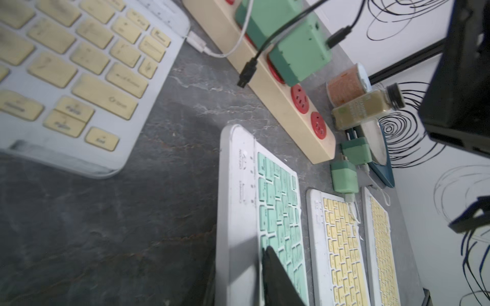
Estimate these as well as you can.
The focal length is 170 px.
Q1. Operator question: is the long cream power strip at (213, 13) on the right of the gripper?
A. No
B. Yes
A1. A.

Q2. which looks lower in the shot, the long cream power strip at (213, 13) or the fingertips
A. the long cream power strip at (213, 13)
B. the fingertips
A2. B.

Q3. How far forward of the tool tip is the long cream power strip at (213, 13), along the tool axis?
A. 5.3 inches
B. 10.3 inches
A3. A.

